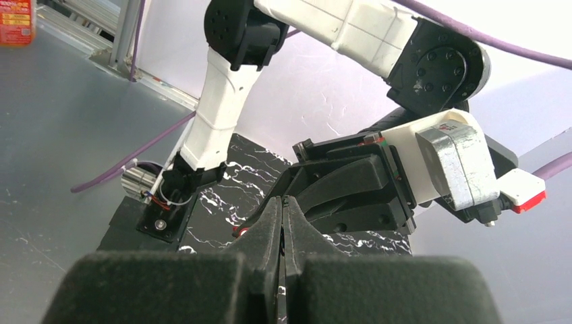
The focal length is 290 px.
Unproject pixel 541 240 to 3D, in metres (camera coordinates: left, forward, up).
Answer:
(-0.601, 0.681, -0.178)

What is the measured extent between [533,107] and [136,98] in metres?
0.97

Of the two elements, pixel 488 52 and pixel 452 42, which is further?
pixel 488 52

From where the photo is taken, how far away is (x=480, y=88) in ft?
0.76

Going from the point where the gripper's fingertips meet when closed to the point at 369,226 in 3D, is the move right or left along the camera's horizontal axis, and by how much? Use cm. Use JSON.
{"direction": "right", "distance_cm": 6.1}

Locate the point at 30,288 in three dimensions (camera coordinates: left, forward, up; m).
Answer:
(0.347, 0.393, -0.168)

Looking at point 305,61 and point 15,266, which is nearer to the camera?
point 15,266

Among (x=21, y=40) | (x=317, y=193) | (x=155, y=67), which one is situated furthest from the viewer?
(x=155, y=67)

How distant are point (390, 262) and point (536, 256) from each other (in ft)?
2.89

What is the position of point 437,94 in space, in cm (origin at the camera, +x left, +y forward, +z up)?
(-11.9, 22.8, 5.6)

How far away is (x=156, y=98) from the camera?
72.7 centimetres

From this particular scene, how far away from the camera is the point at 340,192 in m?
0.20

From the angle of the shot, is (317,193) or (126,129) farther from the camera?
(126,129)

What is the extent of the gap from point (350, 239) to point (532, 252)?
1.396ft

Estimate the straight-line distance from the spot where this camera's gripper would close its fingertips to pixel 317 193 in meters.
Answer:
0.07

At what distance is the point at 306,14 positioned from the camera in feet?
0.96

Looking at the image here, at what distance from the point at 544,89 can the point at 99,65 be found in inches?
41.66

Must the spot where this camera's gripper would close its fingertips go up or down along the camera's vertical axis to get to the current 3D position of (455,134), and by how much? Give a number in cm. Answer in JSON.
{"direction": "up", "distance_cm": 3.4}

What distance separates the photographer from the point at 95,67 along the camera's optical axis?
678mm

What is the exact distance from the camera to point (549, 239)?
670 mm

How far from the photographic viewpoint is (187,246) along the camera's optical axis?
0.55 metres

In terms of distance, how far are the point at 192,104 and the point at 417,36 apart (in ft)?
2.16

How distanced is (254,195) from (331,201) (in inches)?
20.41

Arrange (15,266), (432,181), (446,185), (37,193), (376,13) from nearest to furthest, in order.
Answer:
1. (446,185)
2. (432,181)
3. (376,13)
4. (15,266)
5. (37,193)

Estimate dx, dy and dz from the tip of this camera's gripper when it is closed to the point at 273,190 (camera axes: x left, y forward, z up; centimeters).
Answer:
(1.0, 10.9, -0.3)

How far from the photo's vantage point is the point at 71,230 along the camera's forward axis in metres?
0.46

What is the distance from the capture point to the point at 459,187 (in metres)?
0.15
